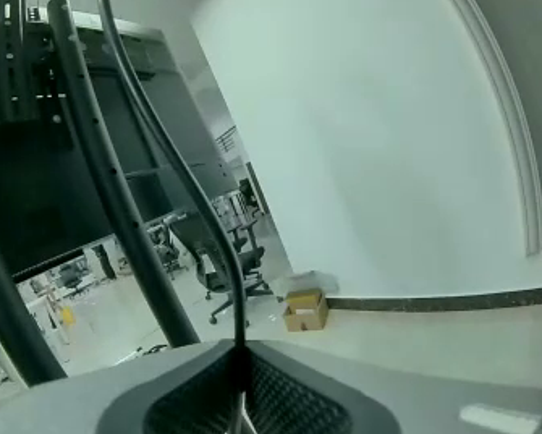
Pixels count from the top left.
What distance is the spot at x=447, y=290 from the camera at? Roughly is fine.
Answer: 4 ft.
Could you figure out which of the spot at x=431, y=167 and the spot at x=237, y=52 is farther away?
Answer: The spot at x=237, y=52.
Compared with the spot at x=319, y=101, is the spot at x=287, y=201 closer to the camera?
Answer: No.
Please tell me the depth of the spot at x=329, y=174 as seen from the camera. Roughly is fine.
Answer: 4 ft.
